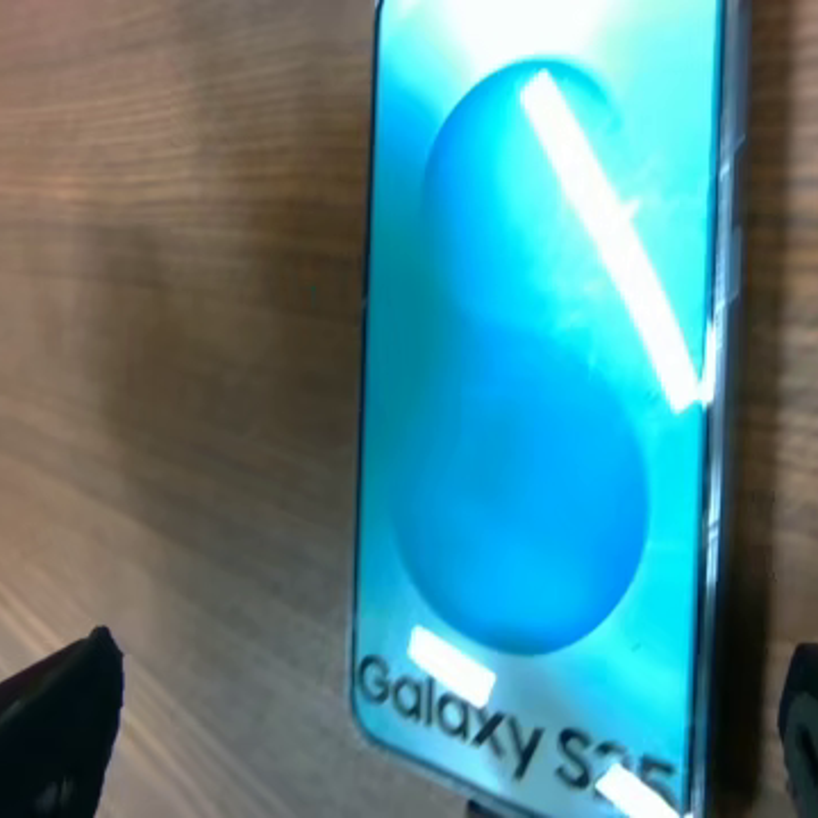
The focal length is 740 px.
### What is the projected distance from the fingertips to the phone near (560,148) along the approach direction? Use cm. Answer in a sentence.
Depth-wise, along the approach, the phone near (560,148) lies in front of the fingers by 4.7cm.

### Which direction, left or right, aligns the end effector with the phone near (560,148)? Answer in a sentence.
From the hand's current position, the phone near (560,148) is to the right.

